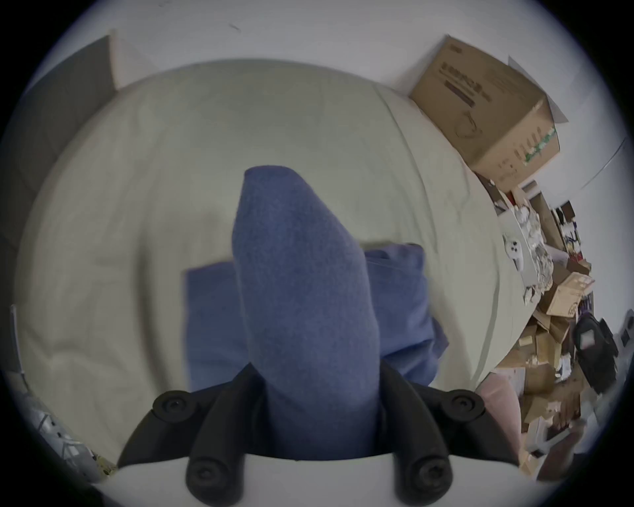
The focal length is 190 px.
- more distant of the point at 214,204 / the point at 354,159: The point at 354,159
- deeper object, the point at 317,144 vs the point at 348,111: The point at 348,111
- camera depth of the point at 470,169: 20.3 inches
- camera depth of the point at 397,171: 11.8 inches
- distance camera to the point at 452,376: 7.4 inches
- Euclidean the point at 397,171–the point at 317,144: 6.0 inches
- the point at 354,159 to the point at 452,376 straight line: 14.4 inches
